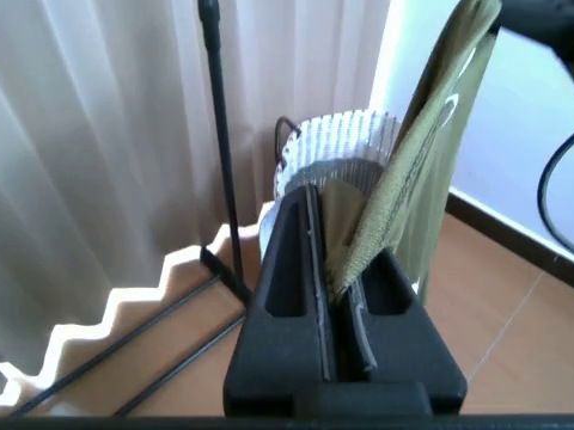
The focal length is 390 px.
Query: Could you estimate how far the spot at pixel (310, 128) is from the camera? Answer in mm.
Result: 1025 mm
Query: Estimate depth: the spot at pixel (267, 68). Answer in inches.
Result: 40.1 in
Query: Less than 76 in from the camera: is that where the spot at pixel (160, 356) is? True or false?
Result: True
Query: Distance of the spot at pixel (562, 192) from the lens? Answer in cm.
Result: 109.0 cm
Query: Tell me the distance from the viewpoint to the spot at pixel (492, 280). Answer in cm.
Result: 119.4 cm
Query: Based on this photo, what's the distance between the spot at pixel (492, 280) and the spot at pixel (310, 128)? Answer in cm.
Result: 73.4 cm
